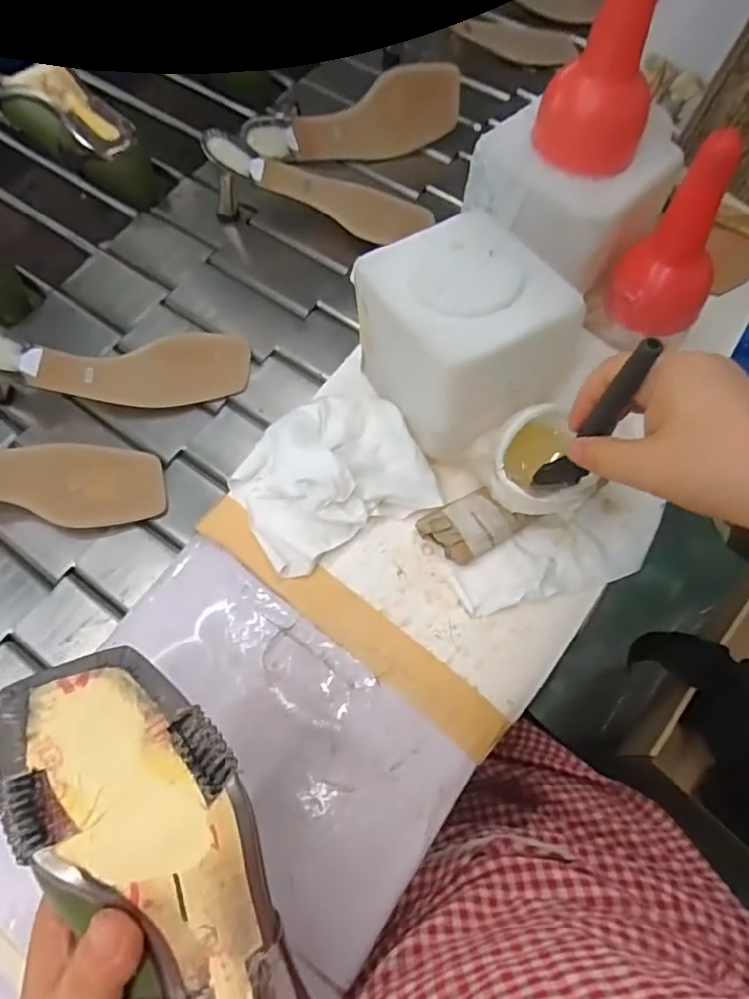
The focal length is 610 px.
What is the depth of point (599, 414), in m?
0.34
